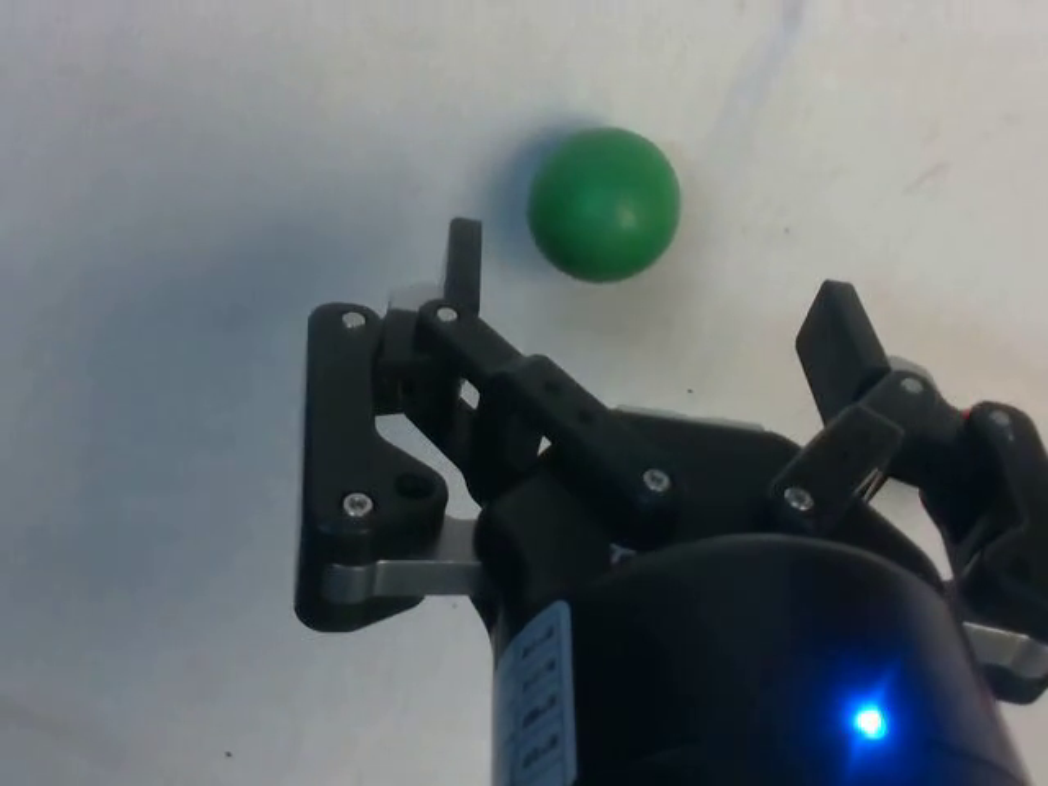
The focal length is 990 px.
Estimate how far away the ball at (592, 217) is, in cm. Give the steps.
Actual size ≈ 4.2 cm
Edges: (550, 260), (659, 151)
Apparent size = √((659 − 550)² + (260 − 151)²) = 154 px
Depth = focal length × actual size / apparent size = 990 × 4.2 / 154 = 27.0 cm
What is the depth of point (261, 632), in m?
0.43
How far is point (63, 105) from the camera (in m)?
0.29
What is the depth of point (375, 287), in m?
0.33
